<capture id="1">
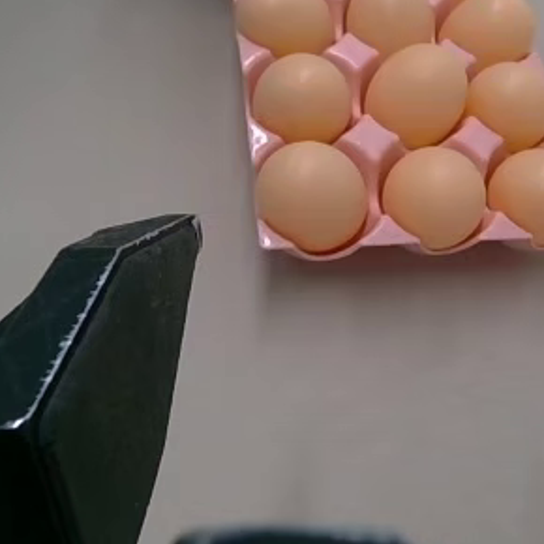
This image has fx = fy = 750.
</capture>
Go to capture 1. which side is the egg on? right
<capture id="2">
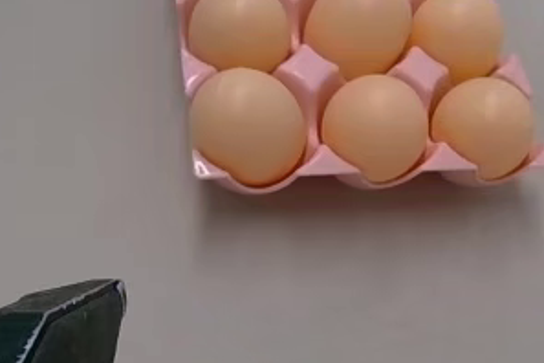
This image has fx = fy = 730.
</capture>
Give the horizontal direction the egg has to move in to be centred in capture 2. left
